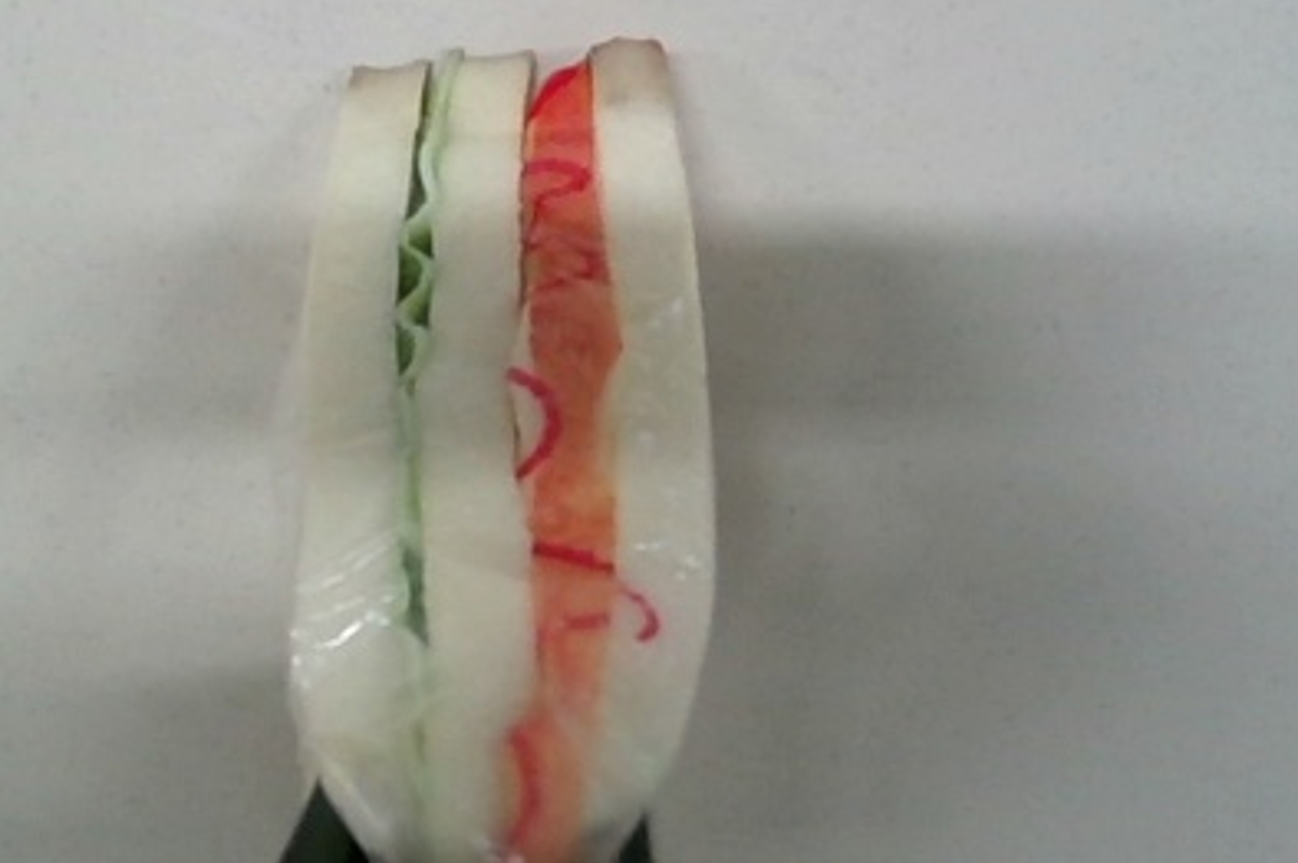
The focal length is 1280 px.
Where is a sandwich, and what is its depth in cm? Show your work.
Position in the image: (499, 459)
Edges: (294, 611), (709, 611)
Size in pixels = 709 - 294 = 415 px
True size ≈ 4.6 cm
Distance = focal length × true size / size in pixels = 1280 × 4.6 / 415 = 14.2 cm
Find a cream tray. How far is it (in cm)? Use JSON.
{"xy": [1108, 97], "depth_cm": 19.4}
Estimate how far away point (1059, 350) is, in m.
0.205
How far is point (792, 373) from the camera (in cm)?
20.4
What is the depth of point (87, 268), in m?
0.193
